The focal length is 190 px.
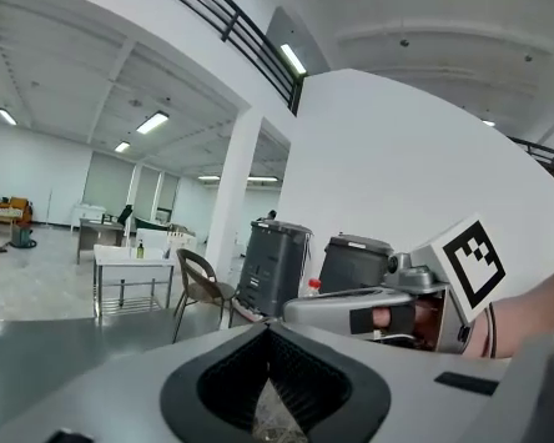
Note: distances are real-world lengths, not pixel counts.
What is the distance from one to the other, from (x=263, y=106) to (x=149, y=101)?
72.16 inches

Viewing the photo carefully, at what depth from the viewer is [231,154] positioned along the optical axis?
203.8cm

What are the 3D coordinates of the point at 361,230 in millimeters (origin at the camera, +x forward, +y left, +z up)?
(2106, -980, -94)

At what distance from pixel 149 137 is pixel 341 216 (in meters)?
4.393

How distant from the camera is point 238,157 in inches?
77.67

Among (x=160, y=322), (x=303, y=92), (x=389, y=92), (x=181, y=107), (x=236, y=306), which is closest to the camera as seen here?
(x=160, y=322)

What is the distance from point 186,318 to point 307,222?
179.8 centimetres

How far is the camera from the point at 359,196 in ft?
7.110

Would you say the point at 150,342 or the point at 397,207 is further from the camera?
the point at 397,207

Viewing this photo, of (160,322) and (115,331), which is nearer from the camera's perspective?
(115,331)

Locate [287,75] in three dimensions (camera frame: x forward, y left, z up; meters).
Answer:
(2.693, -0.201, 2.399)

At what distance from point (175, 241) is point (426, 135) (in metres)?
4.139

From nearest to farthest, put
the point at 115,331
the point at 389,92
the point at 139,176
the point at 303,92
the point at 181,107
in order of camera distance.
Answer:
1. the point at 115,331
2. the point at 389,92
3. the point at 181,107
4. the point at 303,92
5. the point at 139,176

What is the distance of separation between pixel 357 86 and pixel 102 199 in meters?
6.628

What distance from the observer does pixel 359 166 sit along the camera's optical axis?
7.248 ft

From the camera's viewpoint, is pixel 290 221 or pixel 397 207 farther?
pixel 290 221

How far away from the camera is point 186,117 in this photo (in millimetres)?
2770

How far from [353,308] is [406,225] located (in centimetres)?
219.6

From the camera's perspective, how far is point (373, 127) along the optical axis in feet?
7.102

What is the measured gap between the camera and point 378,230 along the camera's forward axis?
6.586 feet

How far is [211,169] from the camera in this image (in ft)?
16.771

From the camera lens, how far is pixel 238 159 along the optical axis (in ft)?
6.473

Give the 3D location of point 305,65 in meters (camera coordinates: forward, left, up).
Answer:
(4.081, -0.760, 3.990)
